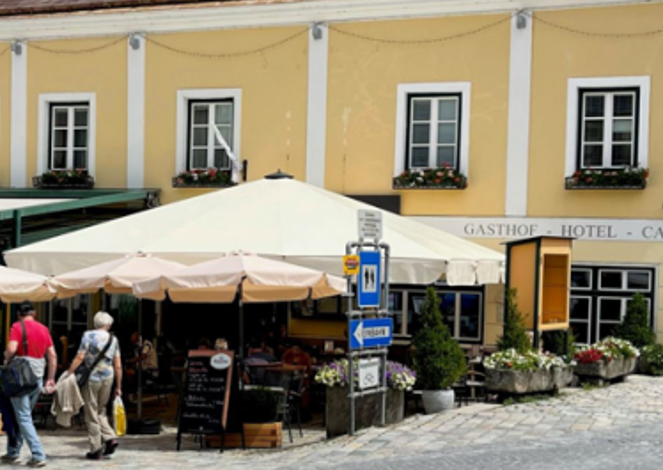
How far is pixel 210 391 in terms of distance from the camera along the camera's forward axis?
49.3 ft

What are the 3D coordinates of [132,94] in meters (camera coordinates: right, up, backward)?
(-3.75, 2.63, -24.24)

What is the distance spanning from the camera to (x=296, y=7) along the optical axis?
2279 centimetres

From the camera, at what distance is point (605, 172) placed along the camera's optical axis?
2081cm

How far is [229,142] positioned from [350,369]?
9575mm

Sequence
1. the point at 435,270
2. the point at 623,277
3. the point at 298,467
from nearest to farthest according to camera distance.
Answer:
the point at 298,467 → the point at 435,270 → the point at 623,277

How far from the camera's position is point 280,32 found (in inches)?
908

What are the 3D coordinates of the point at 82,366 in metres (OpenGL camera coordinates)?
(-2.78, -1.46, -14.53)

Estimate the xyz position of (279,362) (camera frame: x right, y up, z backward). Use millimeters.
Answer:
(-676, -1638, -16833)

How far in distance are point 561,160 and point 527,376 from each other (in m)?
5.08

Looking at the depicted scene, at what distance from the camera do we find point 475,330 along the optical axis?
71.9 feet

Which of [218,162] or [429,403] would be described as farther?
[218,162]

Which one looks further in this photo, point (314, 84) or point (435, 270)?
point (314, 84)

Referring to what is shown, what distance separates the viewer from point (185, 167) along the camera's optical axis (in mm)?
24021

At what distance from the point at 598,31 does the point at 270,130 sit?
6.06 m

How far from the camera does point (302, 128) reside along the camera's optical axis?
75.6ft

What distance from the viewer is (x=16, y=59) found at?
25023mm

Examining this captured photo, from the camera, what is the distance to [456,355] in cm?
1669

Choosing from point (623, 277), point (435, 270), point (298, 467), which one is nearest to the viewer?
point (298, 467)

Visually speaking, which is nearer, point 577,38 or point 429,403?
point 429,403

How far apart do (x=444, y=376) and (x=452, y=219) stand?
585 centimetres

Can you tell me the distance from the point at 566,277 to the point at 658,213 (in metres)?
2.30

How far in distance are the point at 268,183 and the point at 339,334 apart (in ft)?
15.3
